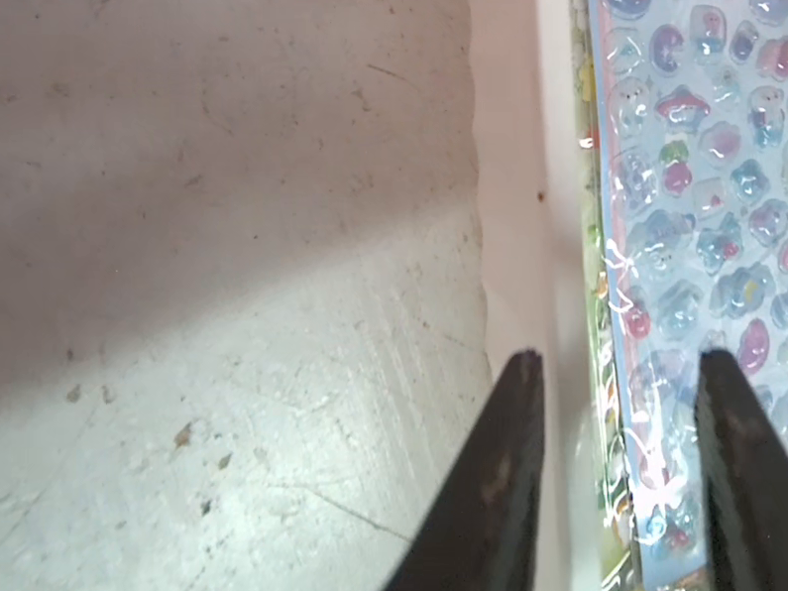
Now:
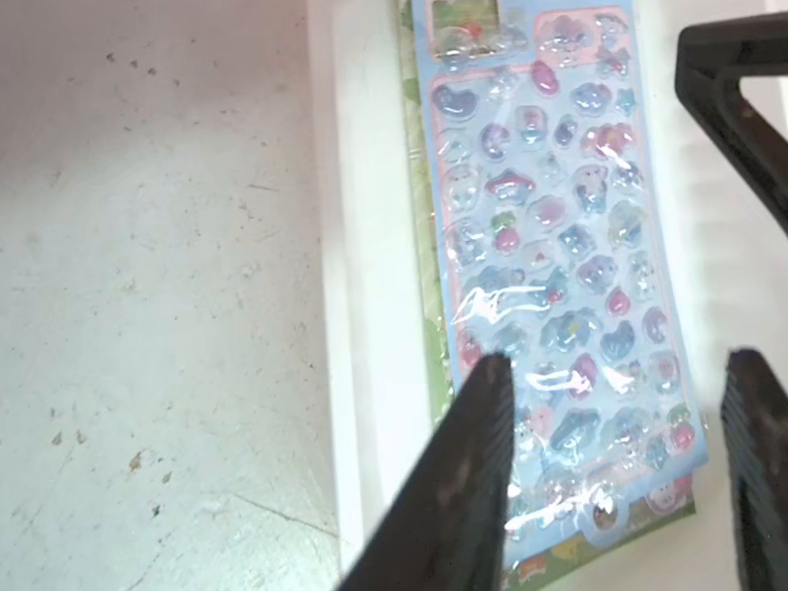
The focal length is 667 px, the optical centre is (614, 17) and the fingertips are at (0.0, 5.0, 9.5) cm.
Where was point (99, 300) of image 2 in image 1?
[151, 197]
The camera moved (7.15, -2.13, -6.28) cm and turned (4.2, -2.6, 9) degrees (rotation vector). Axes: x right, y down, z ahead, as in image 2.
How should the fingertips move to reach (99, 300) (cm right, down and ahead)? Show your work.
In image 1: (151, 197)
Lens distortion: small
Corrected for the turn = (151, 197) rotated by (-4.2, 2.6, -9) degrees = (220, 313)
Parallax in x = 220 - 99 = 121 px
Pixels from centre = 220 - 614 = -394 px
Depth = (focal length * move right - pixels from centre * move ahead) / parallax = (667 * 7.15 - (-394) * (-6.28)) / 121 = (4769.05 - 2474.32) / 121 = 2294.73 / 121 = 19.0 cm
Right of the camera ≈ -14.7 cm
Down from the camera ≈ 7.6 cm
Offset = (right, down, depth) - fingertips = (-14.7, 7.6, 19.0) - (0.0, 5.0, 9.5) = (-14.7, 2.6, 9.5) cm
Would closing now pinch that exact spot? no
